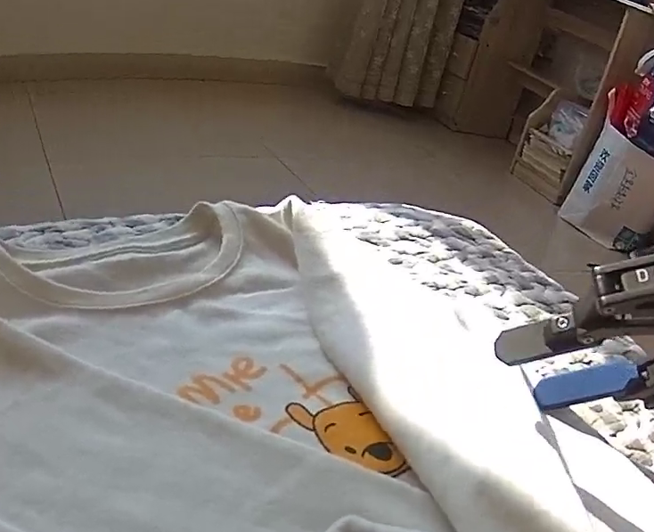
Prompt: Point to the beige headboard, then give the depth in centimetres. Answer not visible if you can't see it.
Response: not visible

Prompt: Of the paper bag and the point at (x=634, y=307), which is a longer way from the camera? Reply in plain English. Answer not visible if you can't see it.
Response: Of the two, the paper bag and the point at (x=634, y=307), the farther is the paper bag.

